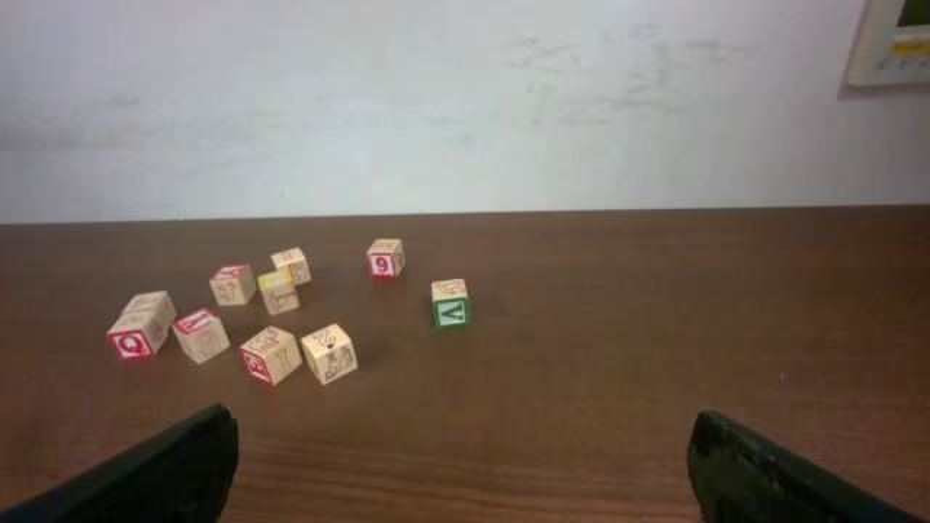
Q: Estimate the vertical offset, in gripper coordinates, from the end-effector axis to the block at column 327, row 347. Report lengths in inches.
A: 5.3 in down
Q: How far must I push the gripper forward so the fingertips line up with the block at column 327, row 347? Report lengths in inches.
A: 8.7 in
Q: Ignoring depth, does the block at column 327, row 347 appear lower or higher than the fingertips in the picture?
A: higher
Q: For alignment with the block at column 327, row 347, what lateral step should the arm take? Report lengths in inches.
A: 4.0 in to the left
